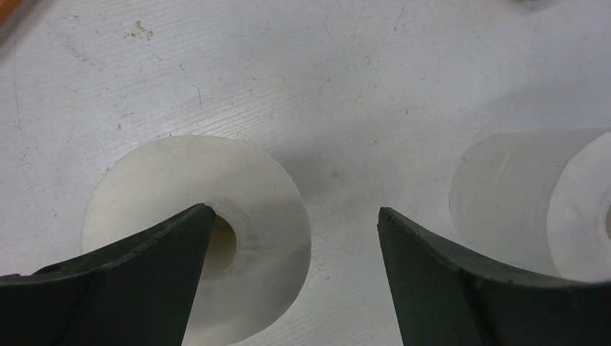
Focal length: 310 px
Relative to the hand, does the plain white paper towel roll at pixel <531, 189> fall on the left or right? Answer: right
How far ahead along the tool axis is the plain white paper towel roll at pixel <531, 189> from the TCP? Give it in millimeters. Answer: 35
